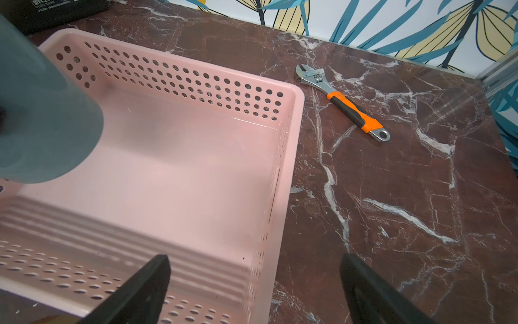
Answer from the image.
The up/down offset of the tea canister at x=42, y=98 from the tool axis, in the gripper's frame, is 7.0 centimeters up.
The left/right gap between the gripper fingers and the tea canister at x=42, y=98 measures 12.8 centimeters left.
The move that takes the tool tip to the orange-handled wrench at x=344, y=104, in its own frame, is 15.6 centimeters right, 2.6 centimeters up and 26.5 centimeters forward.
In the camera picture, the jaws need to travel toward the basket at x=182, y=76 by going up.
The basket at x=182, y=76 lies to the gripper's left.
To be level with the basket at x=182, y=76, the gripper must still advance 21.7 centimeters.
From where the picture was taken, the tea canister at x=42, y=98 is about 10.9 centimeters away.
